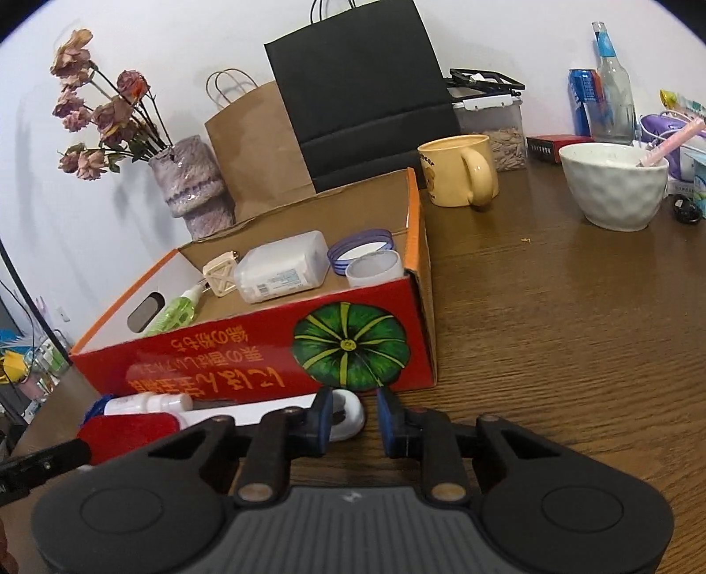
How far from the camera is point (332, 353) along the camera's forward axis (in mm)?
164

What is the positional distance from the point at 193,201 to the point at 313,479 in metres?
0.62

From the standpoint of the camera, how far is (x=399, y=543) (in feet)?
0.14

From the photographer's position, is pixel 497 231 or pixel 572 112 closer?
pixel 497 231

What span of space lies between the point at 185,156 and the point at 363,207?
1.475 ft

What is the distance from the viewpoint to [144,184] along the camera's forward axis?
2.298ft

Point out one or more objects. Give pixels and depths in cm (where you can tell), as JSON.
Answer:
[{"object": "white container", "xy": [283, 267], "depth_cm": 29.7}, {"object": "yellow mug", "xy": [459, 170], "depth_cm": 34.1}, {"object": "cream cube", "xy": [221, 276], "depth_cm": 37.1}, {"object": "green bottle", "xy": [177, 311], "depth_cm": 33.9}, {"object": "blue-rimmed lid", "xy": [360, 247]}]

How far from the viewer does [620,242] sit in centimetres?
21.4

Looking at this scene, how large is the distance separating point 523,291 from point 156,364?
0.26m

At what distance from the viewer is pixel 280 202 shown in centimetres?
58.1

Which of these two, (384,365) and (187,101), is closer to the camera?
(384,365)

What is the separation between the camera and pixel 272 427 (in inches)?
3.41

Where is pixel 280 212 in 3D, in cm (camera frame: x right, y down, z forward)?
(-8.5, -12.3, 35.8)

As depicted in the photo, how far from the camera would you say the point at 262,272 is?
303 mm

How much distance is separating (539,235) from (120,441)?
37.6 centimetres

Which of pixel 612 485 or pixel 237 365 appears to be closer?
pixel 612 485

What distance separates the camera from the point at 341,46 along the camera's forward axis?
37.2 centimetres

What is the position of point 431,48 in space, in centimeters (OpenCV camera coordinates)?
(11.1, -39.2, 34.6)
